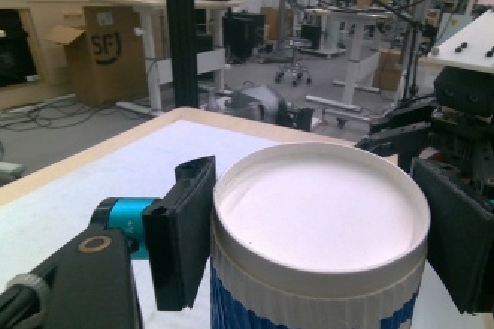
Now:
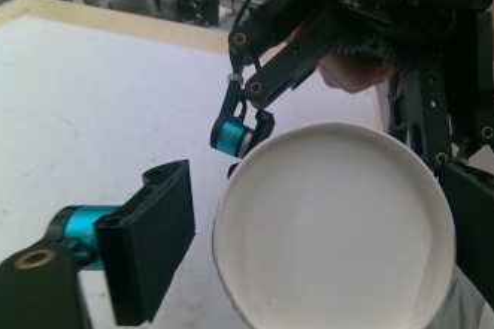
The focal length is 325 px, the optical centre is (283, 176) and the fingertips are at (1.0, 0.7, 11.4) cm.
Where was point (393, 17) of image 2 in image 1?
[459, 121]
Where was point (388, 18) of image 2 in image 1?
[456, 122]
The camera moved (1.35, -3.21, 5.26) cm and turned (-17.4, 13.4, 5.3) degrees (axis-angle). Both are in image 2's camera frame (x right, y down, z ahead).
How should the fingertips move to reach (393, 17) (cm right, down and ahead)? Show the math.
Match in image 1: (459, 121)
Lens distortion: too large to triangulate
Depth ≈ 13.3 cm
Right of the camera = (x - centre x) * depth / focal length = (393 - 283) * 13.3 / 325 = 4.5 cm
Down from the camera = (y - centre y) * depth / focal length = (17 - 176) * 13.3 / 325 = -6.5 cm
From the fingertips = (right, down, depth) - fingertips = (4.5, -6.5, 13.3) - (1.0, 0.7, 11.4) = (3.5, -7.2, 1.9) cm
Between the fingers? no
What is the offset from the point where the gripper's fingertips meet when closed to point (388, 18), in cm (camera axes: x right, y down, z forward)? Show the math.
Match in image 1: (456, 122)
Lens distortion: too large to triangulate
Depth ≈ 13.3 cm
Right of the camera = (x - centre x) * depth / focal length = (388 - 283) * 13.3 / 325 = 4.3 cm
Down from the camera = (y - centre y) * depth / focal length = (18 - 176) * 13.3 / 325 = -6.5 cm
From the fingertips = (right, down, depth) - fingertips = (4.3, -6.5, 13.3) - (1.0, 0.7, 11.4) = (3.3, -7.2, 1.9) cm
Between the fingers? no
